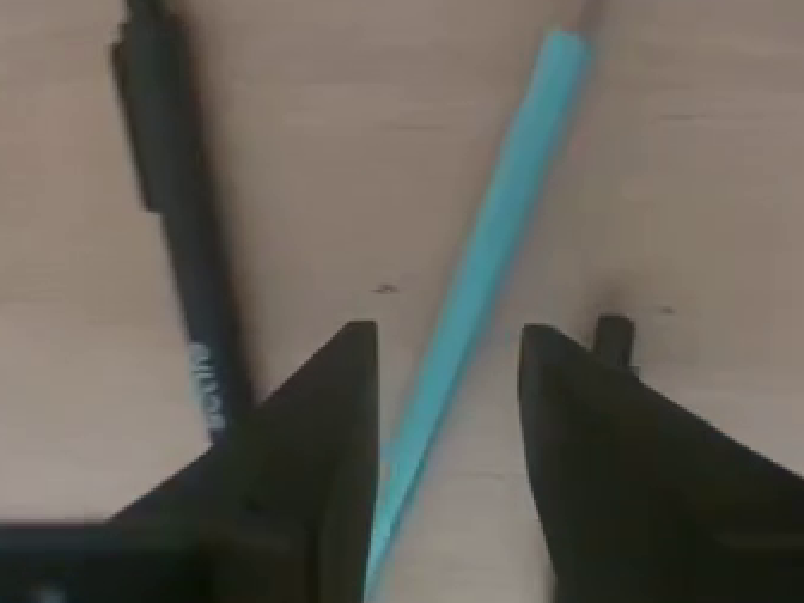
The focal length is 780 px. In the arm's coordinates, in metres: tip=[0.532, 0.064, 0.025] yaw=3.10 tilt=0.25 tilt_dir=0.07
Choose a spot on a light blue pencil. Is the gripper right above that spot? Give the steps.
Light blue pencil: at (537, 130)
Where the gripper would land: (485, 281)
Offset right in the image ≈ 0.006 m
Offset up in the image ≈ 0.026 m
Image right, in the arm's axes = (cos(yaw), sin(yaw)) = (cos(3.10), sin(3.10)) = (-0.999, 0.042)
Image up, in the arm's axes = (-sin(yaw), cos(yaw)) = (-0.042, -0.999)
Move = offset right · image right + offset up · image up = 0.006 · (-0.999, 0.042) + 0.026 · (-0.042, -0.999) = (-0.007, -0.026) m
Target = tip + move = (0.532, 0.064) + (-0.007, -0.026) = (0.525, 0.038) m
Length of the move = √((-0.007)² + (-0.026)²) = 0.027 m
Lined up (within 0.02 m)? 0.027 ≥ 0.02, so no
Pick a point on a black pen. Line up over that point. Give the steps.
Black pen: at (154, 70)
Where the gripper would land: (485, 281)
Offset right in the image ≈ -0.054 m
Offset up in the image ≈ 0.034 m
Image right, in the arm's axes = (cos(yaw), sin(yaw)) = (cos(3.10), sin(3.10)) = (-0.999, 0.042)
Image up, in the arm's axes = (-sin(yaw), cos(yaw)) = (-0.042, -0.999)
Move = offset right · image right + offset up · image up = -0.054 · (-0.999, 0.042) + 0.034 · (-0.042, -0.999) = (0.053, -0.036) m
Target = tip + move = (0.532, 0.064) + (0.053, -0.036) = (0.585, 0.028) m
Length of the move = √(0.053² + (-0.036)²) = 0.064 m
Lined up before moving (within 0.02 m)? 0.064 ≥ 0.02, so no
